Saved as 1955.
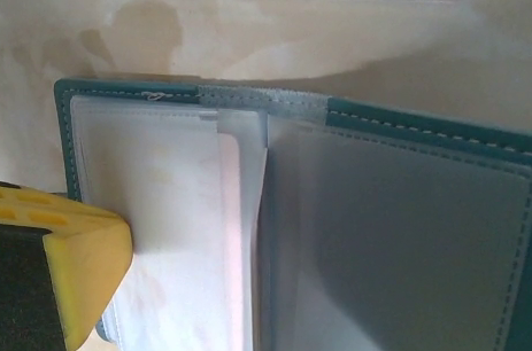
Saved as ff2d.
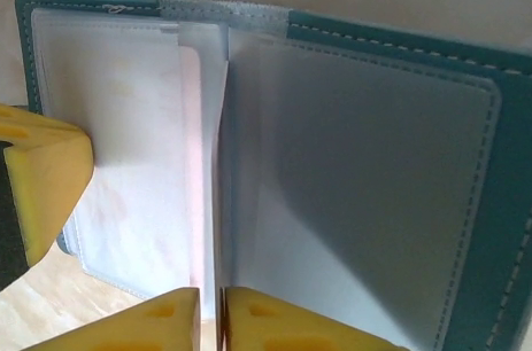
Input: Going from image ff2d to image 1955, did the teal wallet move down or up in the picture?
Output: Down
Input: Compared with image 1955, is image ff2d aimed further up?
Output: No
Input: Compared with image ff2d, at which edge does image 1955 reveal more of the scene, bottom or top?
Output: Top
